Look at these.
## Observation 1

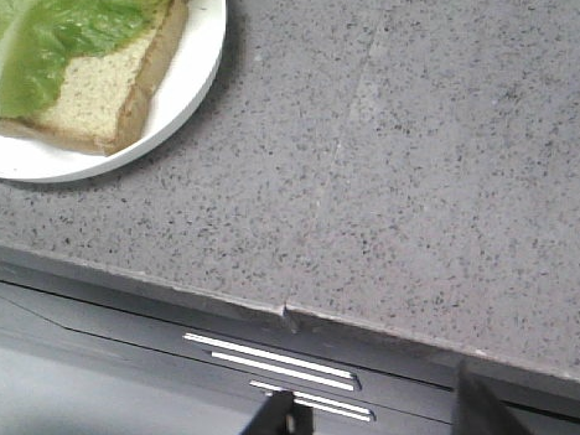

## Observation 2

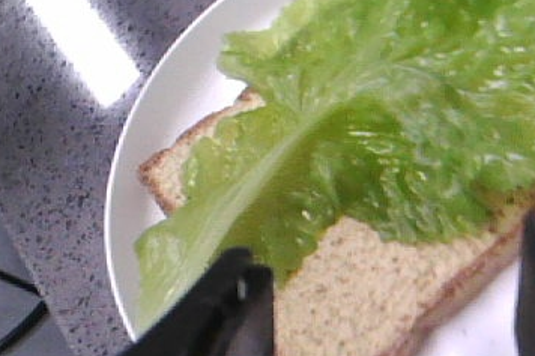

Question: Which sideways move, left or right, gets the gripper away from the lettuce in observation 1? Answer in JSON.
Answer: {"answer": "right"}

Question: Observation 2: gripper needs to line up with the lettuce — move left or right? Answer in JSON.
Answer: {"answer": "right"}

